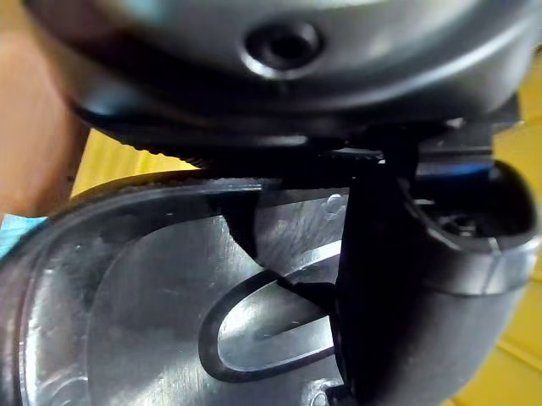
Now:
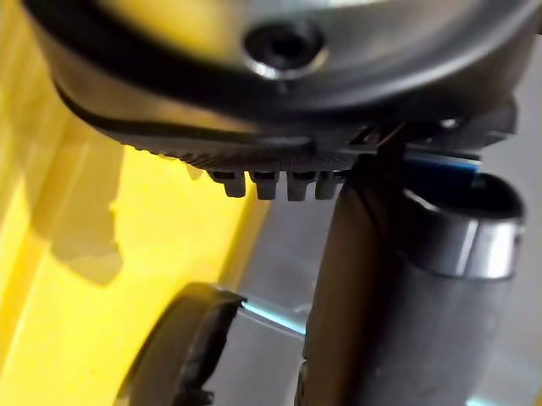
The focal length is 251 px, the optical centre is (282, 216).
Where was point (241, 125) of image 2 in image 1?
on the gripper
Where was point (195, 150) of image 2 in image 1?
on the gripper
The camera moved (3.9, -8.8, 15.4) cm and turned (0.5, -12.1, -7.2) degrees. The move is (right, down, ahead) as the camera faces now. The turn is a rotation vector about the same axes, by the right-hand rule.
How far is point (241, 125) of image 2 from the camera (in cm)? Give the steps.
Same point in image 1: it moves with the camera, so can't triangulate
Estimated depth ≈ 4.8 cm
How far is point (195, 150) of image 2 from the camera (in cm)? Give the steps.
Same point in image 1: it moves with the camera, so can't triangulate
Estimated depth ≈ 6.6 cm
